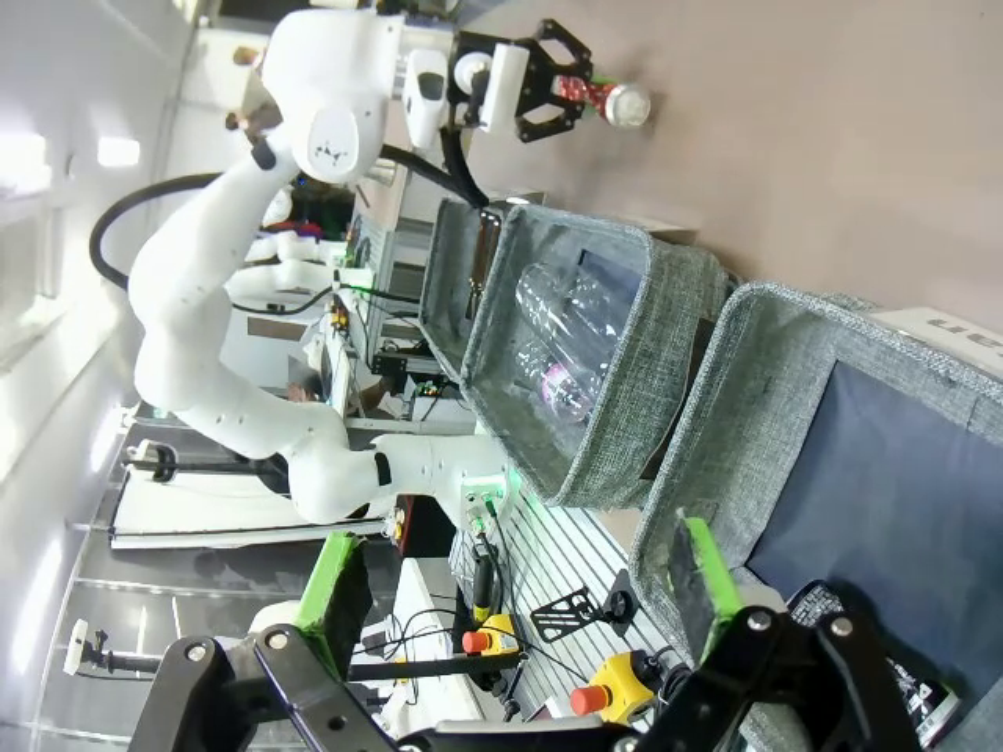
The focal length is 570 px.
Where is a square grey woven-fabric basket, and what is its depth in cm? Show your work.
Position in the image: (593, 469)
Opposite edges: (536, 494), (627, 226)
Size in pixels = sqrt((627 - 536)**2 + (494 - 226)**2) = 283 px
Physical size ~ 22.0 cm
Depth = focal length * physical size / size in pixels = 570 * 22.0 / 283 = 44.3 cm
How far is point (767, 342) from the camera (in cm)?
33.7
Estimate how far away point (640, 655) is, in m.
0.654
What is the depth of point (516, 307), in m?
0.657
